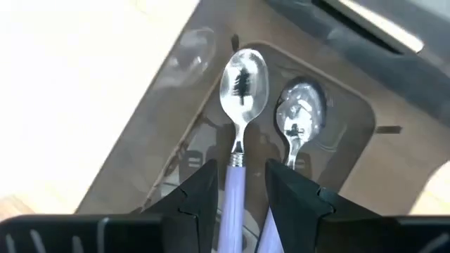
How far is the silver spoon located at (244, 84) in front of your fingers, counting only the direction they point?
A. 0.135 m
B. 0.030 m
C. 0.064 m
C.
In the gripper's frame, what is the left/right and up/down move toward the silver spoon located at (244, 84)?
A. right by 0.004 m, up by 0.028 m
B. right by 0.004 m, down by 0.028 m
A.
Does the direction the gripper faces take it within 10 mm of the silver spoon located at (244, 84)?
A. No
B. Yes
A.
